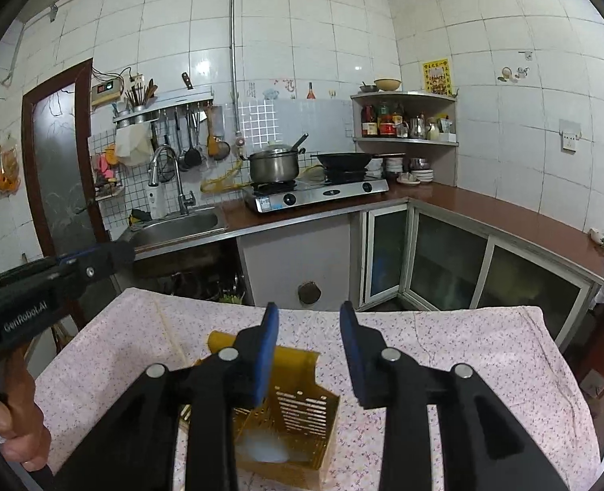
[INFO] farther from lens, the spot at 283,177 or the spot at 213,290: spot at 213,290
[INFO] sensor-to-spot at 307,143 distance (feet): 5.0
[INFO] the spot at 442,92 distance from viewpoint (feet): 4.3
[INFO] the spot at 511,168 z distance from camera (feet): 3.4
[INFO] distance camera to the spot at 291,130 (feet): 4.8
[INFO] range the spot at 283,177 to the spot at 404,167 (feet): 3.5
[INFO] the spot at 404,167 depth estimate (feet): 5.5
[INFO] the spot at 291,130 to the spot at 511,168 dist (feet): 4.6
